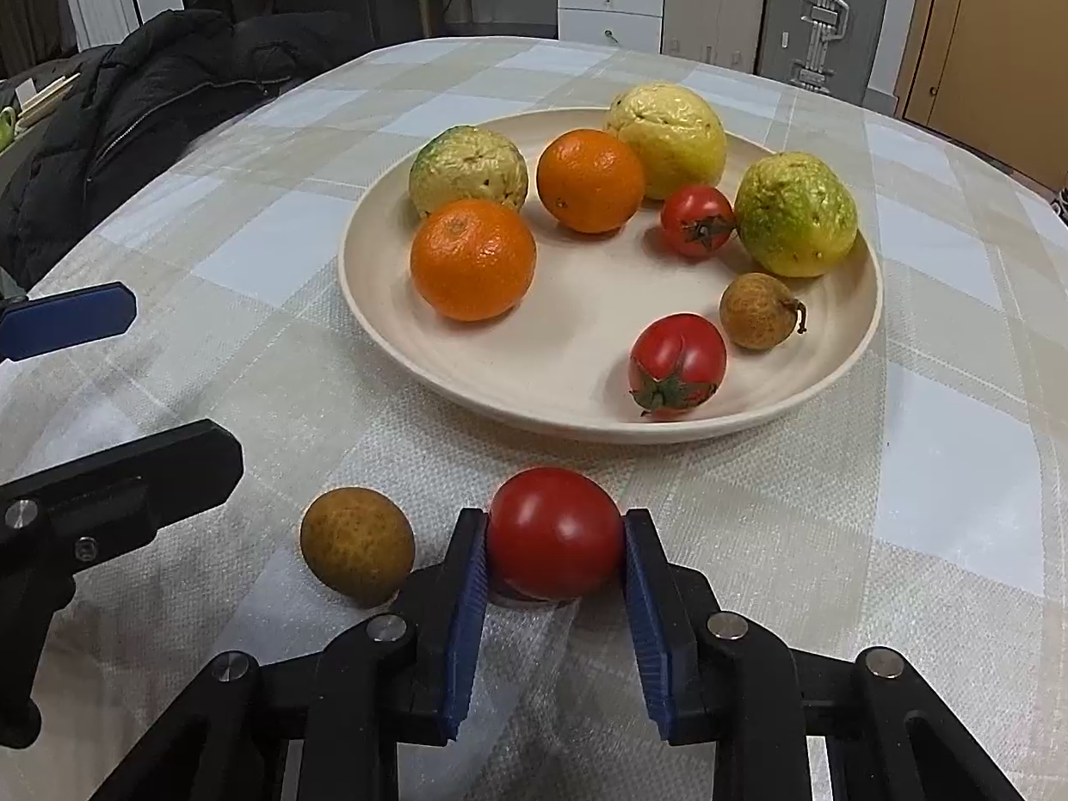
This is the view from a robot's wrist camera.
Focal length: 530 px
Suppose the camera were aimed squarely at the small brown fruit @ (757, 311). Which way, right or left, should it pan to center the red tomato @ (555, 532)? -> left
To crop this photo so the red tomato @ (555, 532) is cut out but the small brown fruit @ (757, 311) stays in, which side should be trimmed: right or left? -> left
